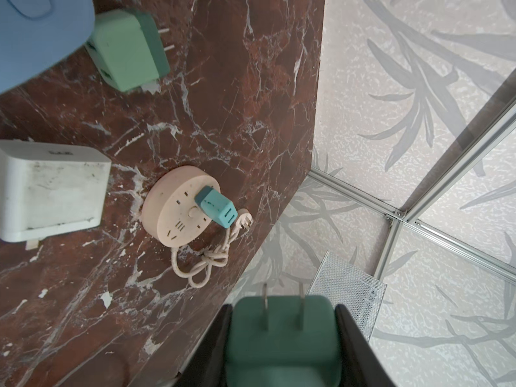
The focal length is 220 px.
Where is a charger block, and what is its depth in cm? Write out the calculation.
Position in the image: (48, 179)
Endpoints: (46, 236), (52, 144)
Apparent span = √((52 − 46)² + (236 − 144)²) = 92 px
True span ≈ 6.3 cm
Distance = focal length × true span / apparent span = 220 × 6.3 / 92 = 15.1 cm
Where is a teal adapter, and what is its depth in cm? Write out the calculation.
Position in the image: (215, 204)
Endpoints: (209, 216), (224, 196)
Apparent span = √((224 − 209)² + (216 − 196)²) = 25 px
True span ≈ 3.1 cm
Distance = focal length × true span / apparent span = 220 × 3.1 / 25 = 27.3 cm
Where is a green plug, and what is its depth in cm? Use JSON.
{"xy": [123, 46], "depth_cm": 15.4}
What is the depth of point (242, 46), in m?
0.282
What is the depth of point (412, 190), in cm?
68.4
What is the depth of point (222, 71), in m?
0.272
